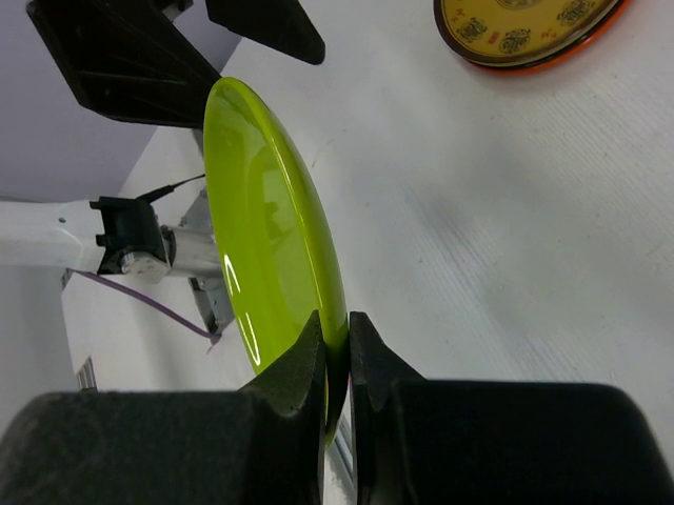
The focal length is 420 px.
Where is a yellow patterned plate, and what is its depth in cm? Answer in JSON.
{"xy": [497, 34], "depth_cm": 32.8}
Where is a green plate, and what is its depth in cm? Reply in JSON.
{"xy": [270, 225], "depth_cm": 18.5}
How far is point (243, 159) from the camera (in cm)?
18.2
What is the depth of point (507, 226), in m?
0.34
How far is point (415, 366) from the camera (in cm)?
37.7
